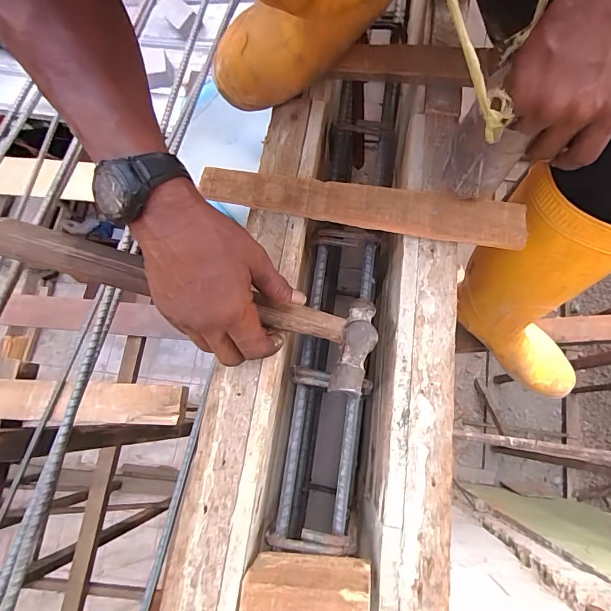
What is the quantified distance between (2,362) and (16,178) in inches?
14.60

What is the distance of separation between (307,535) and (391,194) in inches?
13.26

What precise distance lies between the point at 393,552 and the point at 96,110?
40.8 centimetres

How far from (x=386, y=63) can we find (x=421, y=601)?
1.775 feet

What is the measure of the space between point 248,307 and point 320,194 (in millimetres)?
161

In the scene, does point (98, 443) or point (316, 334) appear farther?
point (98, 443)

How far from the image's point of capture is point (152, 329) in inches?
72.92

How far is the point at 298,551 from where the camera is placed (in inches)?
14.61

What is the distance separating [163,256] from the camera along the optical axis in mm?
293

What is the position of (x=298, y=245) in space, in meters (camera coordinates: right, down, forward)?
(-0.005, -0.063, 0.415)

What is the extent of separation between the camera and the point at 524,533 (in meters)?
1.802

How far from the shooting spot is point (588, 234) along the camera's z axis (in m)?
0.405

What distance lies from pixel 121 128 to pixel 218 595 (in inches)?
14.17

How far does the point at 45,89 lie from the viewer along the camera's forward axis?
0.949ft

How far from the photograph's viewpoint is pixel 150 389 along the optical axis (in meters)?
0.776

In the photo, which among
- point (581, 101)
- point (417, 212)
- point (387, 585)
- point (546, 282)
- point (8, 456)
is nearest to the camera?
point (581, 101)

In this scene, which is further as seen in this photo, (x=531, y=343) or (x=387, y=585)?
(x=531, y=343)

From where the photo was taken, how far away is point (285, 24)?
1.368ft

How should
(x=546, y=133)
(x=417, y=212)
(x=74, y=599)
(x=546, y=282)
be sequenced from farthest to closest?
(x=74, y=599), (x=546, y=282), (x=417, y=212), (x=546, y=133)

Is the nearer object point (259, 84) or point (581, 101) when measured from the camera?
point (581, 101)

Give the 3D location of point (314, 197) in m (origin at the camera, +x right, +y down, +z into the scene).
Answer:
(0.011, -0.111, 0.409)

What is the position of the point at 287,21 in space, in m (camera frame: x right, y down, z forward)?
(-0.016, -0.293, 0.414)

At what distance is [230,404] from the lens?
1.238 ft
